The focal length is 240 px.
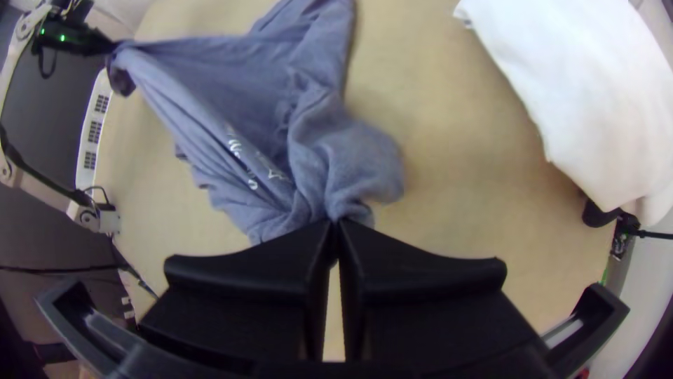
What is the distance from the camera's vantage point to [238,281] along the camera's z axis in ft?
0.119

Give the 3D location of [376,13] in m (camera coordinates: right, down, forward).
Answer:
(0.051, -0.188, 0.264)

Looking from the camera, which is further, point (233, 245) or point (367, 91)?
point (233, 245)

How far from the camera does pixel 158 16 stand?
472mm

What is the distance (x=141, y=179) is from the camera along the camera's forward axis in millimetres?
368

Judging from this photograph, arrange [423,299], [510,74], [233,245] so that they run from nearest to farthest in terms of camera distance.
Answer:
[423,299] < [510,74] < [233,245]

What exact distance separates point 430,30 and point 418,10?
0.035 meters

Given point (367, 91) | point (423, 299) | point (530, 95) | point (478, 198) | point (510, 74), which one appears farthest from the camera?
point (367, 91)

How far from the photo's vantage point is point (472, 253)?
7.96 inches

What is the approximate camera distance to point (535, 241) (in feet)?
0.594

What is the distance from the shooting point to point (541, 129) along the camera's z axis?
13.3 centimetres

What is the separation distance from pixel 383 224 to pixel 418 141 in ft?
0.296

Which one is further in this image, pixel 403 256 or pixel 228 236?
pixel 228 236

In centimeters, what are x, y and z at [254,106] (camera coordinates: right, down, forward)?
(-9.7, -6.4, 26.5)

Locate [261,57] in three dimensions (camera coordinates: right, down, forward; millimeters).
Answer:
(-99, -136, 285)

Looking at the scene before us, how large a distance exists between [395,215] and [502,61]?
184 millimetres

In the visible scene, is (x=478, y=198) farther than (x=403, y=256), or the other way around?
(x=478, y=198)

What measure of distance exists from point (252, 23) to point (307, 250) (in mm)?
380

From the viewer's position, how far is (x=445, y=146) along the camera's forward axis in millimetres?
225

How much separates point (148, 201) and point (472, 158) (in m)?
0.524

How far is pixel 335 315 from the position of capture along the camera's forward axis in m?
0.232

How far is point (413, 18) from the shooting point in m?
0.249

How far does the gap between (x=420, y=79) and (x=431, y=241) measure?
0.170m
